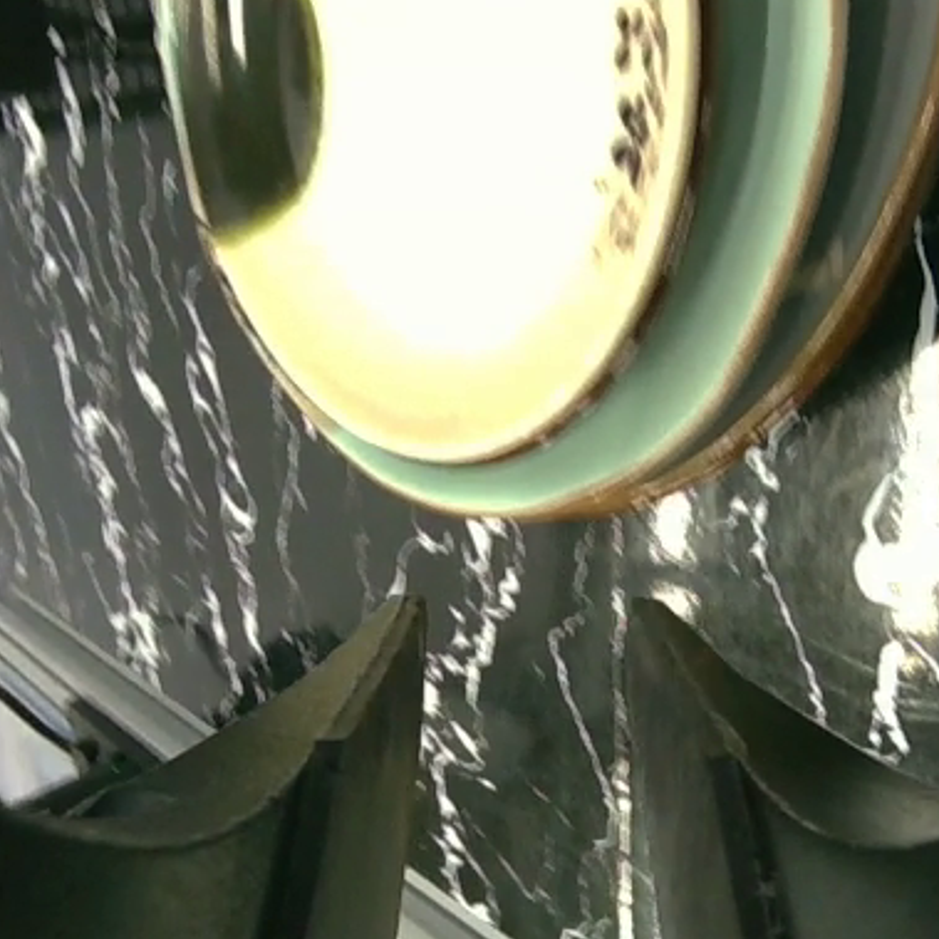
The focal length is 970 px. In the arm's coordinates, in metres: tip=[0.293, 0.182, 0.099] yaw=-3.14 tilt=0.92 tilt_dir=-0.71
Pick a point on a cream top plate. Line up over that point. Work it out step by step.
Cream top plate: pixel (489, 100)
Where the gripper would land: (819, 488)
Offset right in the image ≈ -0.051 m
Offset up in the image ≈ 0.078 m
Image right, in the arm's axes = (cos(yaw), sin(yaw)) = (cos(-3.14), sin(-3.14)) = (-1.000, -0.002)
Image up, in the arm's axes = (-sin(yaw), cos(yaw)) = (0.002, -1.000)
Move = offset right · image right + offset up · image up = -0.051 · (-1.000, -0.002) + 0.078 · (0.002, -1.000) = (0.051, -0.078) m
New position = tip + move = (0.293, 0.182) + (0.051, -0.078) = (0.344, 0.104) m
Distance to move = √(0.051² + (-0.078)²) = 0.093 m
Lined up already (within 0.02 m)? 0.093 ≥ 0.02, so no
